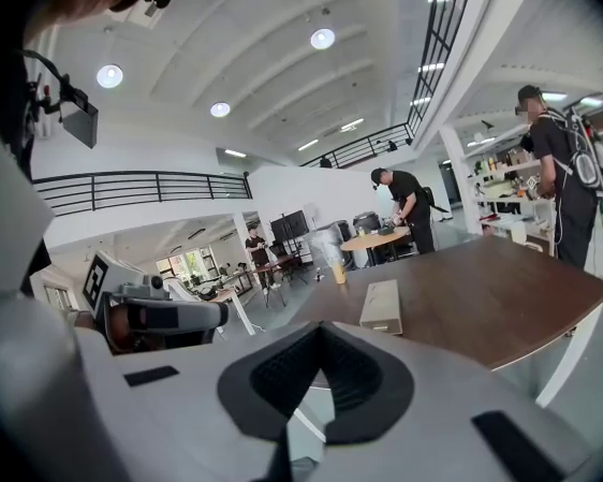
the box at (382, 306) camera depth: 0.451 m.
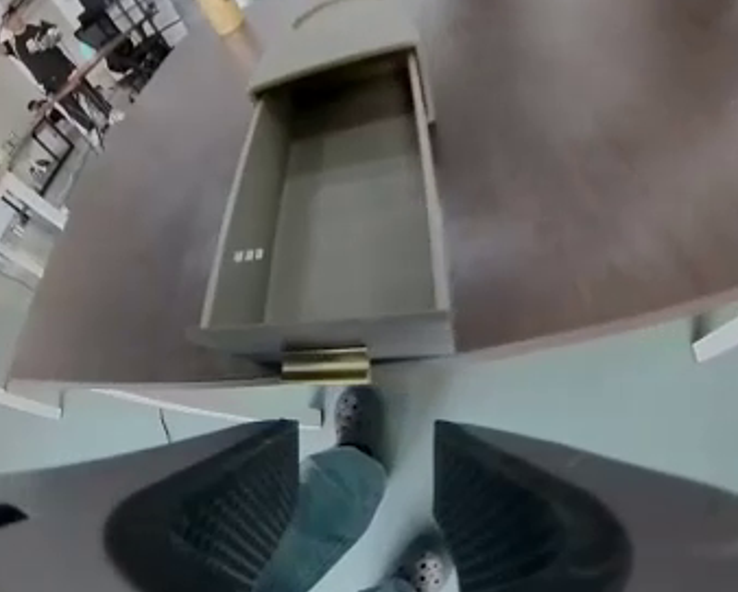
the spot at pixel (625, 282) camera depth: 0.139 m.
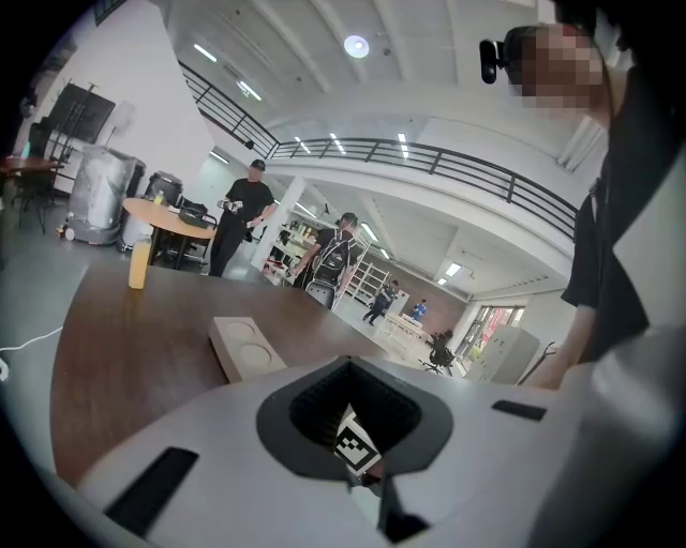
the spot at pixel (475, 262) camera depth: 3.221 m.
